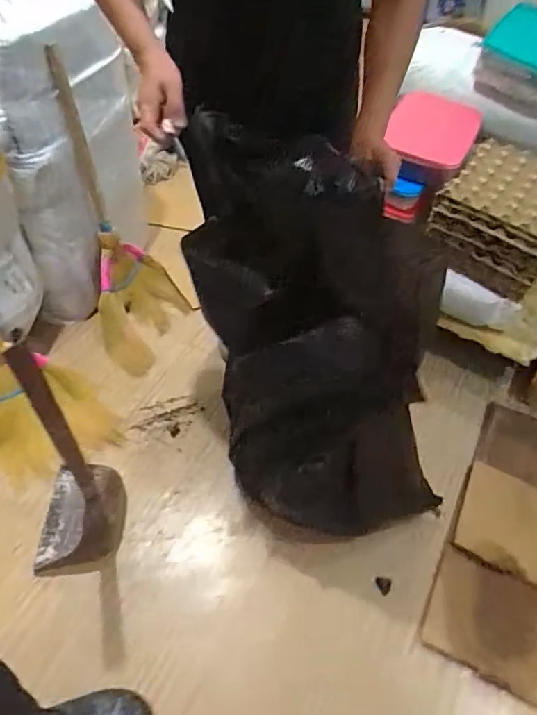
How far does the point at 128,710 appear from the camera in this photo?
1.040 m

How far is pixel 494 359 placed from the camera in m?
1.442

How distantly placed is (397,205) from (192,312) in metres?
0.732

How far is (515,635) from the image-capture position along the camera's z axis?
3.776ft

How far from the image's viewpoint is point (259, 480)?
1287 millimetres

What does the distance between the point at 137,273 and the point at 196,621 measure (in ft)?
3.286

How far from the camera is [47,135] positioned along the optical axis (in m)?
1.317

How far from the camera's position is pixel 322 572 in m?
1.219

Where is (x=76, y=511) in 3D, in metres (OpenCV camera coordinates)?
(-0.461, 0.369, 1.304)

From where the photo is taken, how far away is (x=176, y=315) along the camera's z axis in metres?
1.707

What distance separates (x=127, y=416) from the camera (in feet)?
4.915

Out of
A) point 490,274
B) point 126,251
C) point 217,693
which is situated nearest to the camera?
point 217,693

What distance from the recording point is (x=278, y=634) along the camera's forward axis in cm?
117.3

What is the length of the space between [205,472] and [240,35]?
1034 mm

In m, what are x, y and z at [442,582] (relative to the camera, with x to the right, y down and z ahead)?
(0.386, 0.497, 1.200)

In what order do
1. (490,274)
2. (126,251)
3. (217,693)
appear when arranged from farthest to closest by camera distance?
(126,251)
(490,274)
(217,693)

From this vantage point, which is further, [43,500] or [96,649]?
[43,500]

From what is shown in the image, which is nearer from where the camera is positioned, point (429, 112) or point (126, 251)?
point (429, 112)

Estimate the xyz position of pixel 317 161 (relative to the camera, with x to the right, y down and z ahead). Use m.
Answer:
(0.071, -0.286, 0.758)

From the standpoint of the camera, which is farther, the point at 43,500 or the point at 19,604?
the point at 43,500

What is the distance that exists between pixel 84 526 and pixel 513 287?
1.177 metres

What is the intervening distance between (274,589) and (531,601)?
22.09 inches

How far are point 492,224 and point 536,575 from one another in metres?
0.796
